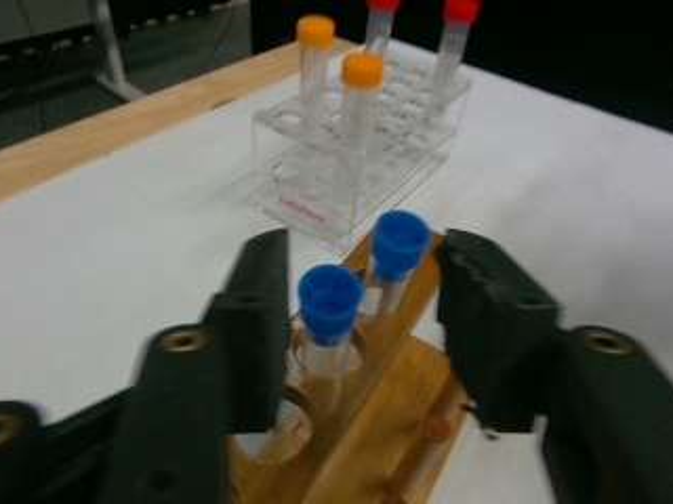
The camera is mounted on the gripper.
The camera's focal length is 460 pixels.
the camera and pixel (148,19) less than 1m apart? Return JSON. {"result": false}
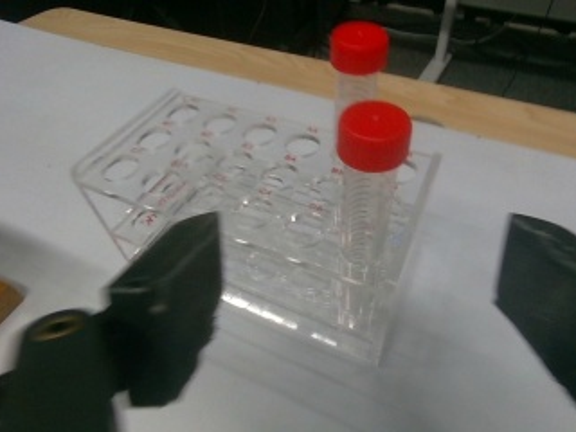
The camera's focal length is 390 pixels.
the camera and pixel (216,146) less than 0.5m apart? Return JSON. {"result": true}
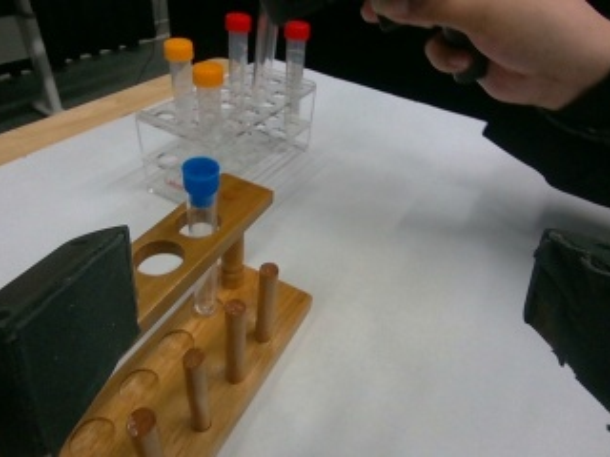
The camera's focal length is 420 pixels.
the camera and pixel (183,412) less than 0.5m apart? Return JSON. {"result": true}
